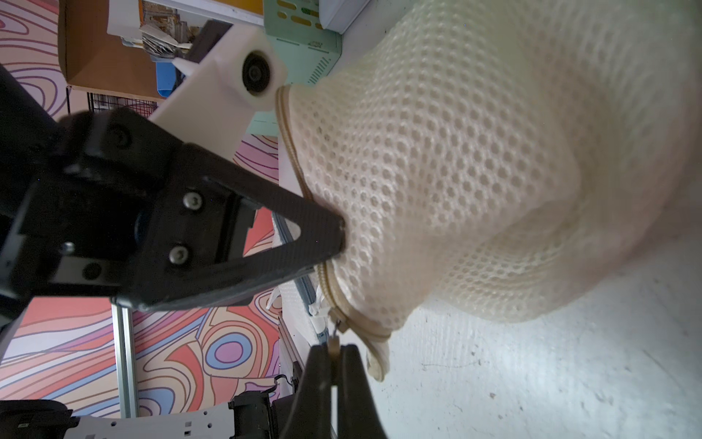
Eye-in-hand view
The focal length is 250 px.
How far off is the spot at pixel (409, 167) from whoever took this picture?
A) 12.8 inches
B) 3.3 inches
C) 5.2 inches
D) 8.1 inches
B)
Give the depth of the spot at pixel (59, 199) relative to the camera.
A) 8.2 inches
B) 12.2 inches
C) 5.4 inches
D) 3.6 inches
D)
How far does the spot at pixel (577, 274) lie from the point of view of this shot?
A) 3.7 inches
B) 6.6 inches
A)
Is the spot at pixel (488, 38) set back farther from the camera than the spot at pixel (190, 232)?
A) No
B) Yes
A)
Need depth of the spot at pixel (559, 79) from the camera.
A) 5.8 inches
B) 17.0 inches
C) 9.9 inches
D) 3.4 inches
D)
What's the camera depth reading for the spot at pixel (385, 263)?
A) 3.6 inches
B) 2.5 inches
A)
